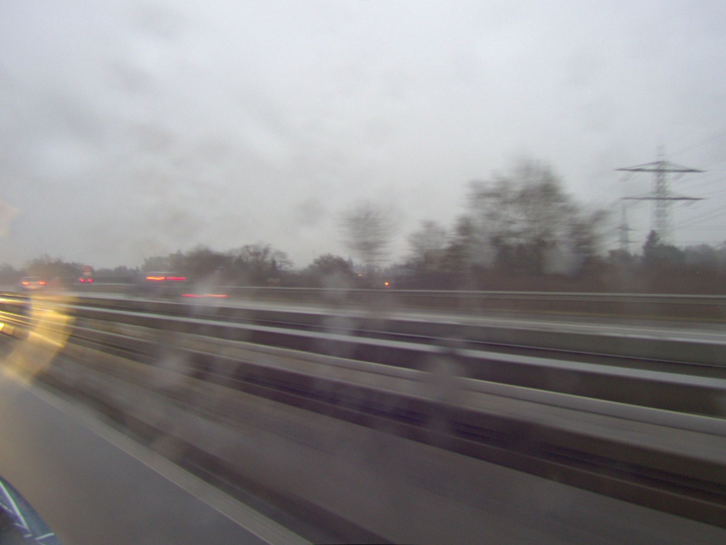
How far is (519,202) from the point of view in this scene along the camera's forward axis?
3661 cm

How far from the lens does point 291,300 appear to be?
3110 cm

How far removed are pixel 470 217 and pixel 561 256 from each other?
8.63 meters

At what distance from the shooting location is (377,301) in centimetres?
2291

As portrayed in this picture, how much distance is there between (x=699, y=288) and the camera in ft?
52.7

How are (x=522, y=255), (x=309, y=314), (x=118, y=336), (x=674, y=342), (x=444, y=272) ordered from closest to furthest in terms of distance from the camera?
1. (x=674, y=342)
2. (x=118, y=336)
3. (x=309, y=314)
4. (x=444, y=272)
5. (x=522, y=255)

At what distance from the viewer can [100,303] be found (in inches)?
432

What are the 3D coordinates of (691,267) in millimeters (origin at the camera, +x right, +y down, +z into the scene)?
(12513, -179, 17127)

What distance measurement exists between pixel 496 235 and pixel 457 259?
3981 mm

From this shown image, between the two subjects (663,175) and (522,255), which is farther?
(663,175)

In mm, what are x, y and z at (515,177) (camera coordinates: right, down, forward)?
(13404, -8040, 39541)

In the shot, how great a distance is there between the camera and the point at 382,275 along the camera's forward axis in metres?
27.1

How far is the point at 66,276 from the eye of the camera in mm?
51486

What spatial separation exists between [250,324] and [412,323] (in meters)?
3.51

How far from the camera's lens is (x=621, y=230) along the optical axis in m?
35.6

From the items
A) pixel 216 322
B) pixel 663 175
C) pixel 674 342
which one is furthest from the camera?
pixel 663 175

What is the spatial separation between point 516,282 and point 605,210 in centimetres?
1615

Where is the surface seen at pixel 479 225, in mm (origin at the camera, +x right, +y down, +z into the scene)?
(10211, -3948, 39484)

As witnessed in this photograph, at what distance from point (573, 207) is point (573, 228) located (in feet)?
4.91

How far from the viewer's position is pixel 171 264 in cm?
295

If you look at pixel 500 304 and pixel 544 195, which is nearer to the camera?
pixel 500 304

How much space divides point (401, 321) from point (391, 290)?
21602 mm

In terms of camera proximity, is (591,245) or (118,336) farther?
(591,245)
